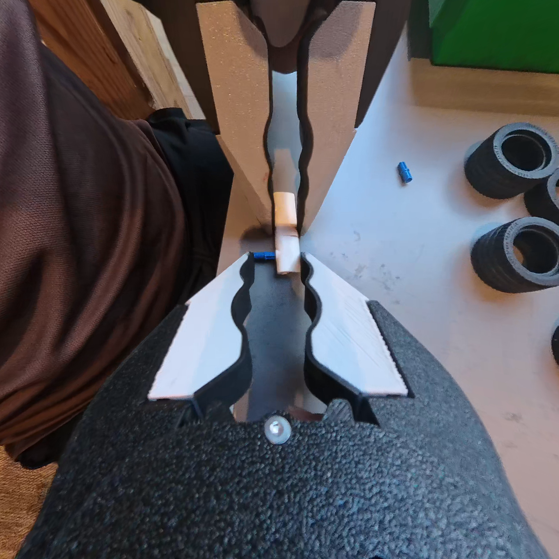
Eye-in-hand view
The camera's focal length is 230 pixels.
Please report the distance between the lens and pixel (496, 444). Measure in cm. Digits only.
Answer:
13.2
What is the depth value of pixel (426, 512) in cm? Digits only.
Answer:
4.1
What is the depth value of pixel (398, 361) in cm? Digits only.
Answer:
7.2
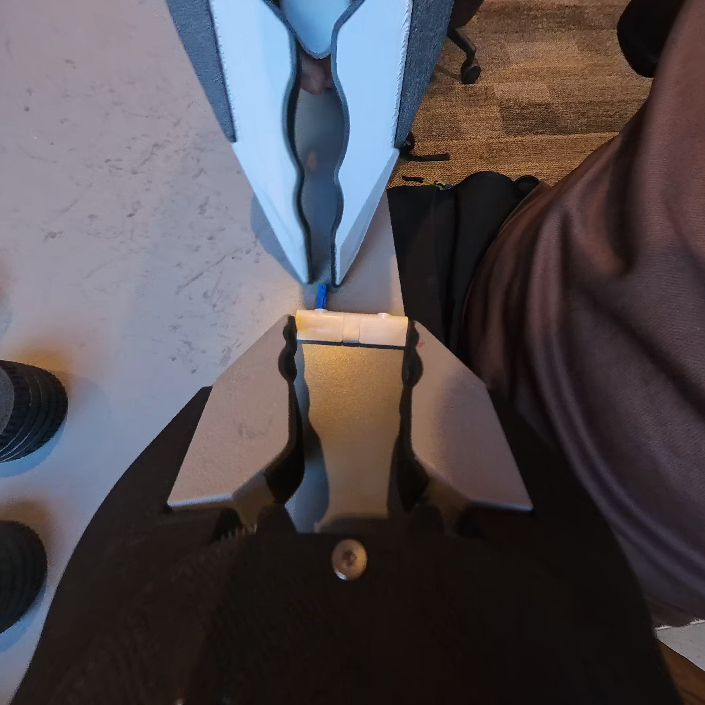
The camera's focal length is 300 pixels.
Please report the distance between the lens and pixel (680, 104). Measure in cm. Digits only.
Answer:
13.3
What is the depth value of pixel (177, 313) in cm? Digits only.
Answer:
15.3
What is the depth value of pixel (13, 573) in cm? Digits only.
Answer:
11.2
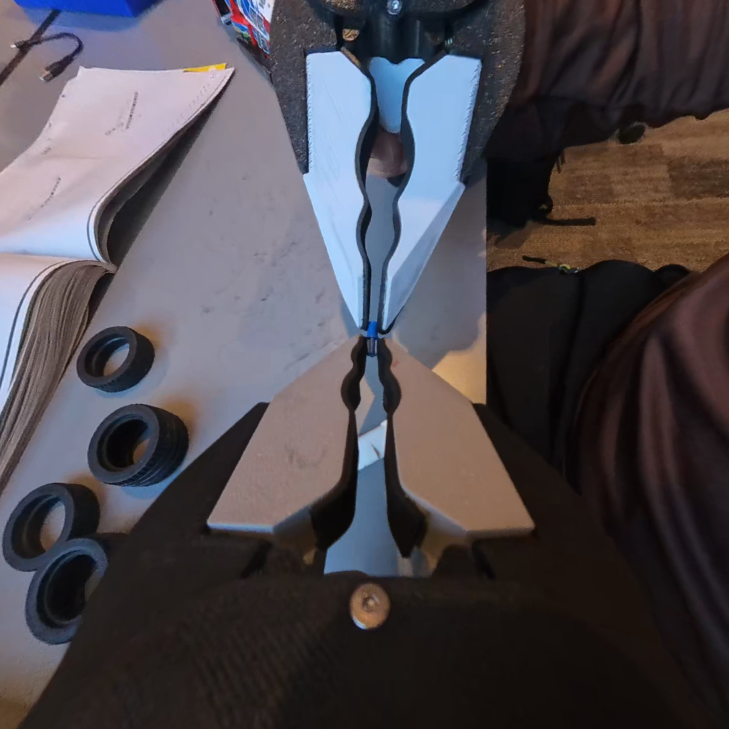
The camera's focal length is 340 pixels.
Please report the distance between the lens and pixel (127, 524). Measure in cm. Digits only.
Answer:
18.5
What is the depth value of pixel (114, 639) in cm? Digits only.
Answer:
5.0
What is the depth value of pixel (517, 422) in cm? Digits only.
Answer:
26.7
